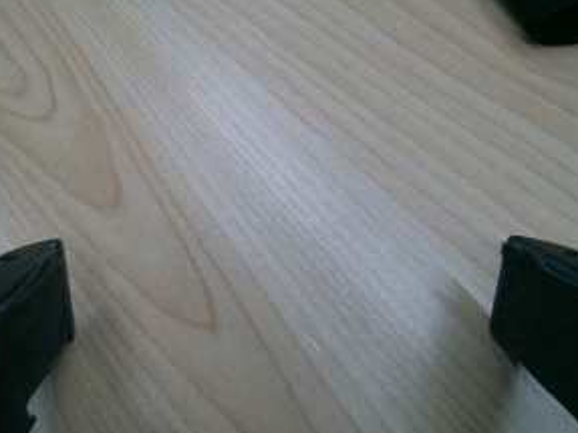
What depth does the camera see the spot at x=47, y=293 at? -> About 69 millimetres
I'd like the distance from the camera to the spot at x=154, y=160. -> About 113 millimetres
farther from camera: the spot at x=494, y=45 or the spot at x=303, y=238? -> The spot at x=494, y=45
